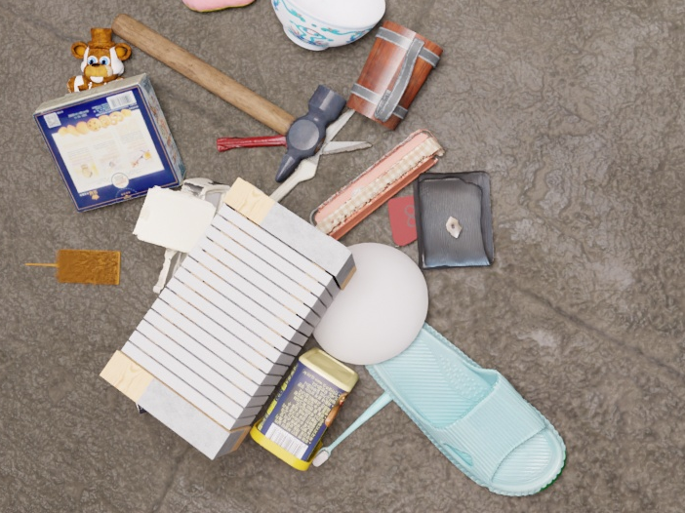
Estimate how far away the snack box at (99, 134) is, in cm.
111.7
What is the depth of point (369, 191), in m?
1.054
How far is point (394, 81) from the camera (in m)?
1.014
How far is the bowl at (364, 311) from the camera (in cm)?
105.2
